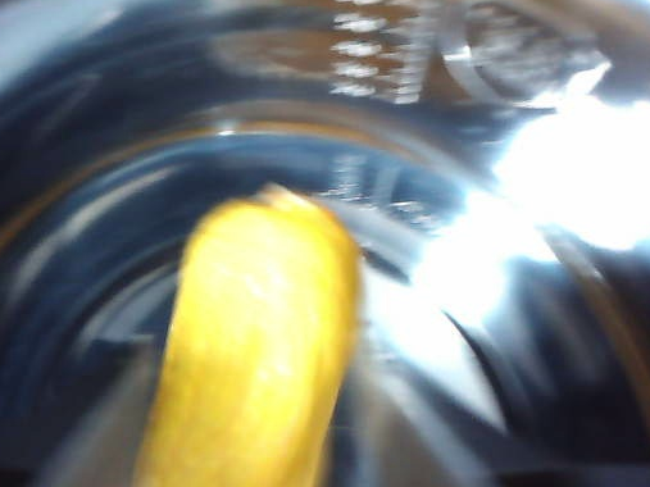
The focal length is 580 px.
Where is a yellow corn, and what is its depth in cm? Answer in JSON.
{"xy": [253, 359], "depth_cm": 12.0}
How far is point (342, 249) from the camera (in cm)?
12.9
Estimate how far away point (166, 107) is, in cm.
14.3
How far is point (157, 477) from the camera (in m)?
0.119
